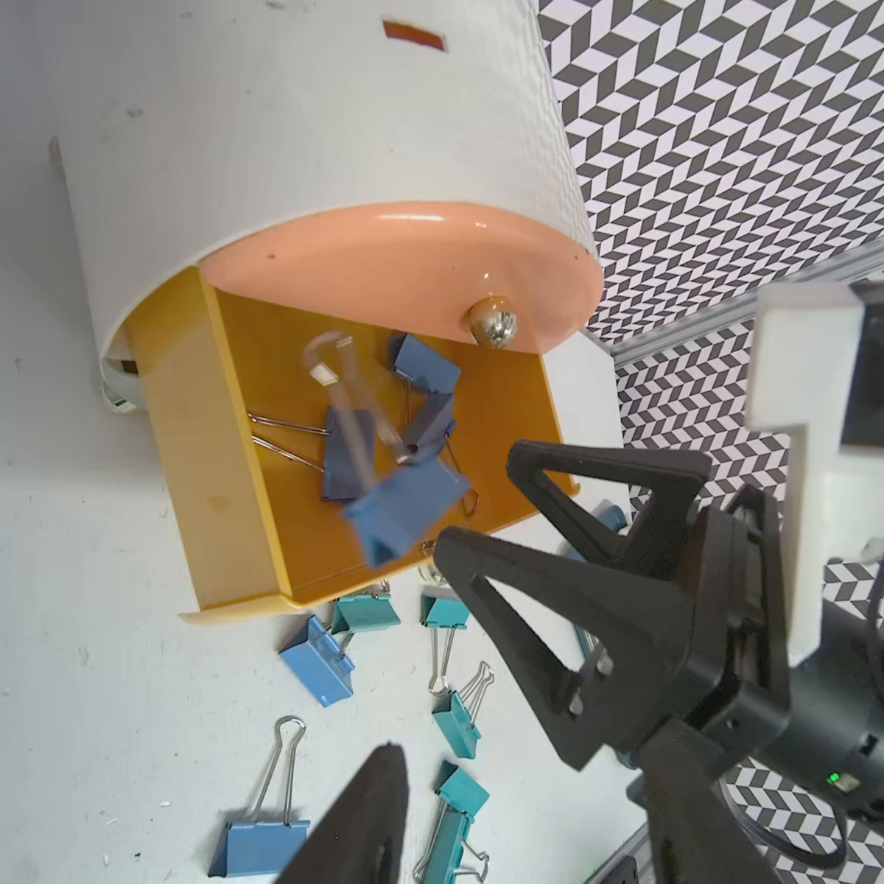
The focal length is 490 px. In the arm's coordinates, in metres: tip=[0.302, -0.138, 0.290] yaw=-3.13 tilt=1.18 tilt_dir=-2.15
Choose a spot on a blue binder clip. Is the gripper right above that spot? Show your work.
Blue binder clip: at (311, 655)
Spot straight below the gripper: (59, 723)
Offset right in the picture ≈ 0.121 m
Offset up in the picture ≈ 0.036 m
Picture right, in the arm's axes = (cos(yaw), sin(yaw)) = (cos(-3.13), sin(-3.13)) = (-1.000, -0.012)
Picture up, in the arm's axes = (-sin(yaw), cos(yaw)) = (0.012, -1.000)
Move = offset right × picture right + offset up × picture up = 0.121 × (-1.000, -0.012) + 0.036 × (0.012, -1.000) = (-0.121, -0.037) m
Target = tip + move = (0.302, -0.138) + (-0.121, -0.037) = (0.181, -0.175) m
Distance to move = √((-0.121)² + (-0.037)²) = 0.127 m
Lined up (within 0.02 m)? 0.127 ≥ 0.02, so no
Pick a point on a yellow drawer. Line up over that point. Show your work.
Yellow drawer: at (218, 348)
Spot straight below the gripper: (59, 723)
Offset right in the picture ≈ -0.033 m, ignoring height (the point only appears right of the landing spot because of the viewpoint)
Offset up in the picture ≈ 0.111 m
Picture right, in the arm's axes = (cos(yaw), sin(yaw)) = (cos(-3.13), sin(-3.13)) = (-1.000, -0.012)
Picture up, in the arm's axes = (-sin(yaw), cos(yaw)) = (0.012, -1.000)
Move = offset right × picture right + offset up × picture up = -0.033 × (-1.000, -0.012) + 0.111 × (0.012, -1.000) = (0.034, -0.111) m
Target = tip + move = (0.302, -0.138) + (0.034, -0.111) = (0.336, -0.249) m
Distance to move = √(0.034² + (-0.111)²) = 0.116 m
Lined up before the move (within 0.02 m)? 0.116 ≥ 0.02, so no
